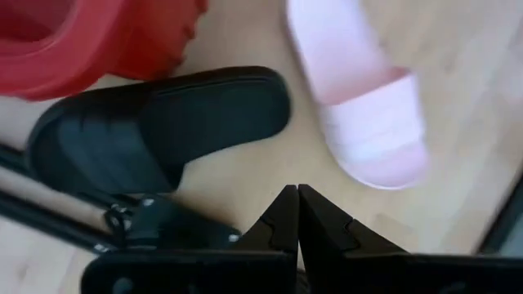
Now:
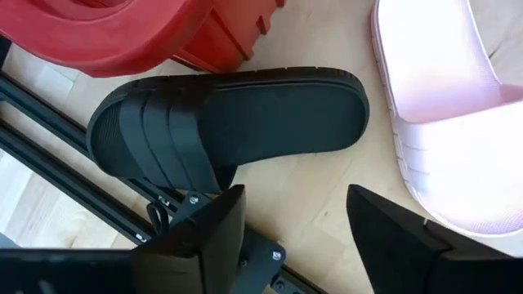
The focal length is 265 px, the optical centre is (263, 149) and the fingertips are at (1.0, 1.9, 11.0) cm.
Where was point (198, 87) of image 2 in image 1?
[134, 97]
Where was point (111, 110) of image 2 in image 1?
[49, 128]
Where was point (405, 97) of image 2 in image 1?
[327, 83]
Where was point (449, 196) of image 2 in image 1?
[367, 161]
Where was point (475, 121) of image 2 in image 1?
[373, 98]
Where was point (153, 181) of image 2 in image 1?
[104, 190]
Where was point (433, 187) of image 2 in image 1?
[354, 156]
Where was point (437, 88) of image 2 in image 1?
[347, 73]
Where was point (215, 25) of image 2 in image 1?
[141, 41]
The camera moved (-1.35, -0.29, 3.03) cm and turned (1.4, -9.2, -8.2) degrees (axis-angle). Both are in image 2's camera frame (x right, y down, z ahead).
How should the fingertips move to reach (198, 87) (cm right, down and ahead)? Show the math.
Same point in image 1: (134, 97)
Lens distortion: small
Corrected for the turn = (134, 97) rotated by (-1.4, 9.2, 8.2) degrees = (191, 93)
Shift in x = 191 - 198 = -7 px, too small to triangulate
Depth by eye ~ 20.9 cm
Right of the camera = (x - centre x) * depth / focal length = (198 - 263) * 20.9 / 265 = -5.1 cm
Down from the camera = (y - centre y) * depth / focal length = (87 - 149) * 20.9 / 265 = -4.9 cm
From the fingertips = (right, down, depth) - fingertips = (-5.1, -4.9, 20.9) - (1.0, 1.9, 11.0) = (-6.1, -6.8, 9.9) cm
Would closing now pinch that exact spot? no
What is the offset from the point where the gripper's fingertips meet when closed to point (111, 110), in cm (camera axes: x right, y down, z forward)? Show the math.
Same point in image 1: (49, 128)
Lens distortion: small
Corrected for the turn = (49, 128) rotated by (-1.4, 9.2, 8.2) degrees = (116, 112)
Shift in x = 116 - 111 = 5 px, too small to triangulate
Depth by eye ~ 21.9 cm
Right of the camera ~ -12.7 cm
Down from the camera ~ -3.3 cm
From the fingertips = (right, down, depth) - fingertips = (-12.7, -3.3, 21.9) - (1.0, 1.9, 11.0) = (-13.7, -5.2, 10.9) cm
Would closing now pinch that exact spot? no
